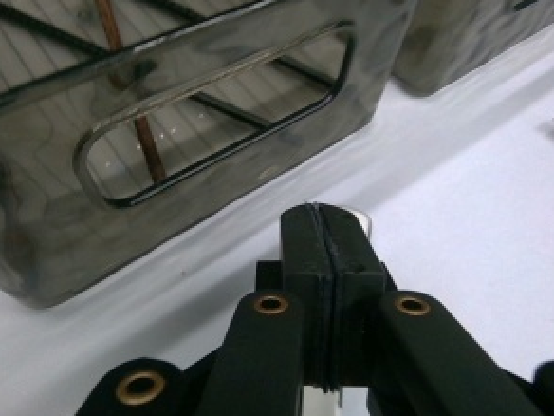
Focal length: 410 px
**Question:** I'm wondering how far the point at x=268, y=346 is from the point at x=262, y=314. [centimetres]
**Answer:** 0.8 centimetres

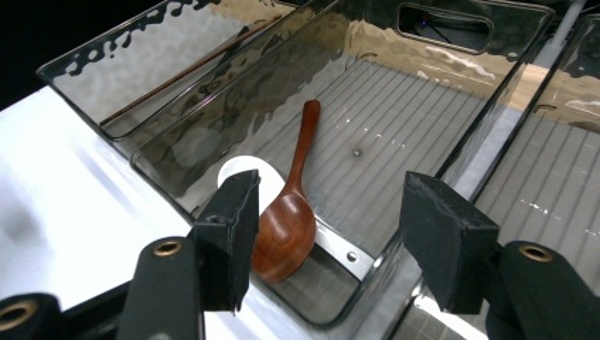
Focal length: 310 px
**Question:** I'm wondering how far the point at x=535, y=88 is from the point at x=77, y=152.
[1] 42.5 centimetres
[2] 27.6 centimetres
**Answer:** [1] 42.5 centimetres

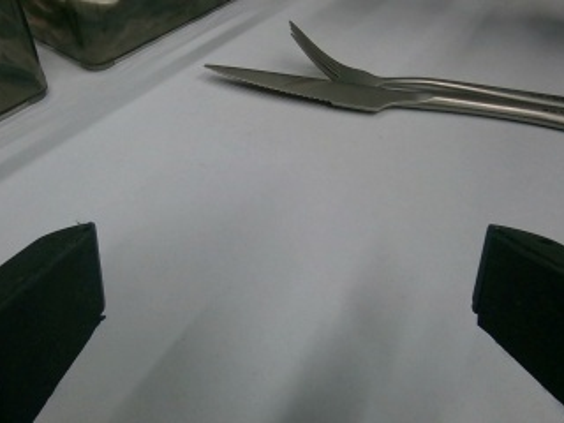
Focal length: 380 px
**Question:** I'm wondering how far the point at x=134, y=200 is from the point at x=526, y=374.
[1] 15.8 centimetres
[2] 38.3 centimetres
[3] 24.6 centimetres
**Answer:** [1] 15.8 centimetres

